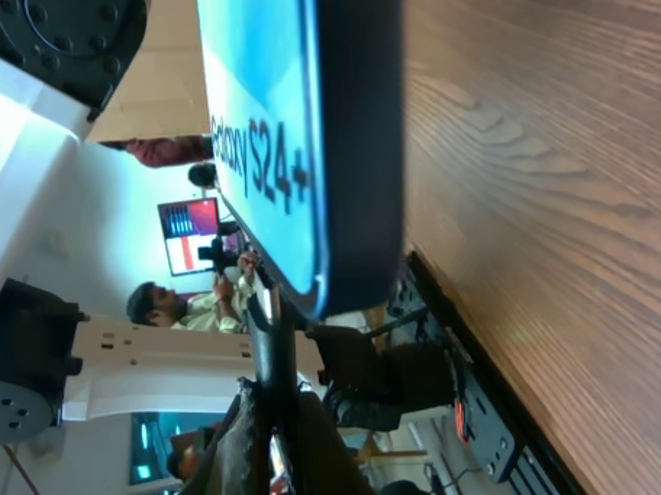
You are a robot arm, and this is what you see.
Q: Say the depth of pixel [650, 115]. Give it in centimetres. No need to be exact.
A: It's 26 cm away.
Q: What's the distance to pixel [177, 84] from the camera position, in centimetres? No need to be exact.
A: It's about 76 cm away.
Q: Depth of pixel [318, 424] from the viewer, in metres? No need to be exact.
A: It's 0.08 m away.
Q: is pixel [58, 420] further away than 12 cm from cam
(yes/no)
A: Yes
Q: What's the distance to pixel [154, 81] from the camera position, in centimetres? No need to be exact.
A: Roughly 75 cm from the viewpoint.
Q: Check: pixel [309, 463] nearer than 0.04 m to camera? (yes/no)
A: No
